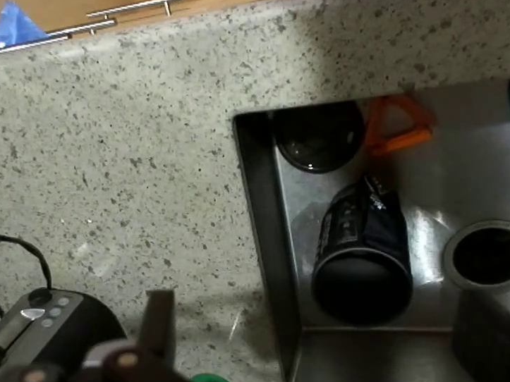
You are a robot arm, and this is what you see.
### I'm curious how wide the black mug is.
Roughly 99 mm.

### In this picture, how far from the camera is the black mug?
Roughly 543 mm.

